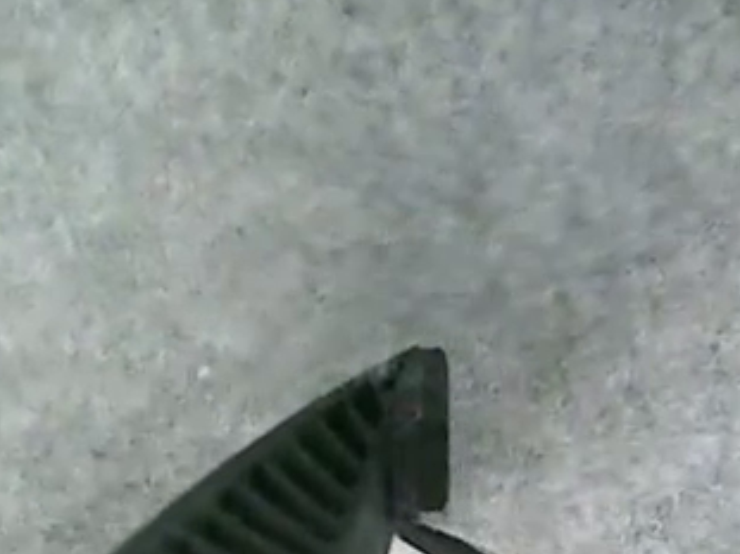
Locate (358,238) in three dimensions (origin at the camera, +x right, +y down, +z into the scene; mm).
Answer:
(-3, -8, 232)

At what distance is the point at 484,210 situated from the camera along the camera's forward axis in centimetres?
22.6

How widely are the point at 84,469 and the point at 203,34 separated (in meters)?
0.10

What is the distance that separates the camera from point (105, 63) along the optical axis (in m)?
0.22

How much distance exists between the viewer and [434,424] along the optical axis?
12.2 centimetres

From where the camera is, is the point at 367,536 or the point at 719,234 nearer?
the point at 367,536

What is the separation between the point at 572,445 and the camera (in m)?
0.24

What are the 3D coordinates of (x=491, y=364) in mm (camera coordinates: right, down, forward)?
(27, 20, 239)

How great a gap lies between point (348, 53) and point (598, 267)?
0.228 ft

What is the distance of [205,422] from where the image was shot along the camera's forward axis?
25.2 centimetres

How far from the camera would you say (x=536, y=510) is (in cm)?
25.1

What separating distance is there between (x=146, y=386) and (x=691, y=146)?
0.429 ft

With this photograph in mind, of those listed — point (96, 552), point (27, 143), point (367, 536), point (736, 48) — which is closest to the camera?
point (367, 536)

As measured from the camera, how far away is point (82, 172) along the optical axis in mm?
233

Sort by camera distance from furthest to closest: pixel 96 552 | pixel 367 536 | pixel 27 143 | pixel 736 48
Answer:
pixel 96 552 → pixel 27 143 → pixel 736 48 → pixel 367 536

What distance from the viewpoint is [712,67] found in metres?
0.21

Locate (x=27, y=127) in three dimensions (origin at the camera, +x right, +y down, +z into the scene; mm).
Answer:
(-69, -31, 231)

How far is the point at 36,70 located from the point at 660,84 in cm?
12.6

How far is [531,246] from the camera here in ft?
0.75

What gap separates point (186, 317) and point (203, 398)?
0.065 ft

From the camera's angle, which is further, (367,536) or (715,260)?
(715,260)

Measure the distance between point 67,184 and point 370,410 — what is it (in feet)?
0.45

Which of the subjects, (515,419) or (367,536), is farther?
(515,419)
